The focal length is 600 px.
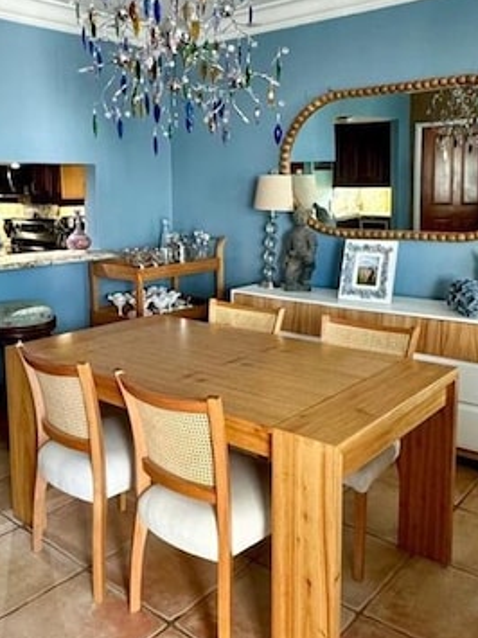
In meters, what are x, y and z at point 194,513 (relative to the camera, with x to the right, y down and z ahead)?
(-0.14, 0.57, 1.85)

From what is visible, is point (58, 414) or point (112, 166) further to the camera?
point (112, 166)

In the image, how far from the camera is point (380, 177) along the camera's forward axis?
3504mm

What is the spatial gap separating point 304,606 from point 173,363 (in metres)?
0.93

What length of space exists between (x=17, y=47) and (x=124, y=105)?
0.73 m

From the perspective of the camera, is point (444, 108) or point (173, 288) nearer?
point (444, 108)

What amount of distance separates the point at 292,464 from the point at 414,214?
7.10 feet

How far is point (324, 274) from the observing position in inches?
152

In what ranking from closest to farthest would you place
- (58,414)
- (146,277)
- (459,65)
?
(58,414), (459,65), (146,277)

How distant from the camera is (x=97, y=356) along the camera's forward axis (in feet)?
7.69

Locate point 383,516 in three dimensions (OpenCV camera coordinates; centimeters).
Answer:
(63, 85, 279)

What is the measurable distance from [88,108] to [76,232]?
84 cm

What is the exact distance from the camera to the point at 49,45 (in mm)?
3533

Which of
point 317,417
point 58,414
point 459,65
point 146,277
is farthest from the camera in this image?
point 146,277

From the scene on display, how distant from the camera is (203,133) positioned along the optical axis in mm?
4202

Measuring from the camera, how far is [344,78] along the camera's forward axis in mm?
3494

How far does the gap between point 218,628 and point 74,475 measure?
678mm

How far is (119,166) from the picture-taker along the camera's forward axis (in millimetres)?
4104

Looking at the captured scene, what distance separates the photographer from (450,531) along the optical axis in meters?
2.39

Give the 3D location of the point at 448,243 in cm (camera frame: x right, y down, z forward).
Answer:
(114, -44, 334)

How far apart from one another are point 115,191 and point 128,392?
8.60 feet

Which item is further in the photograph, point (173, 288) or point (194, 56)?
point (173, 288)

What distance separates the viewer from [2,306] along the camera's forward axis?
3.40m
